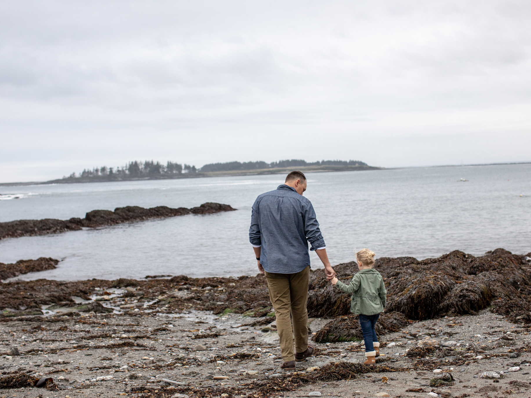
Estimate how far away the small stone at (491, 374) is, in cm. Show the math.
Opposite edges: (479, 375), (500, 376)
Physical size ~ 22.7 cm
Apparent size = sqrt((500 - 479)**2 + (376 - 375)**2) = 21 px
Focal length ~ 420 px
Distance from the camera = focal length * physical size / apparent size = 420 * 22.7 / 21 = 454.0 cm
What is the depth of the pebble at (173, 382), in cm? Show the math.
Opposite edges: (161, 379), (186, 385)
Physical size ~ 31.8 cm
Apparent size = sqrt((186 - 161)**2 + (385 - 379)**2) = 26 px
Distance from the camera = focal length * physical size / apparent size = 420 * 31.8 / 26 = 513.7 cm
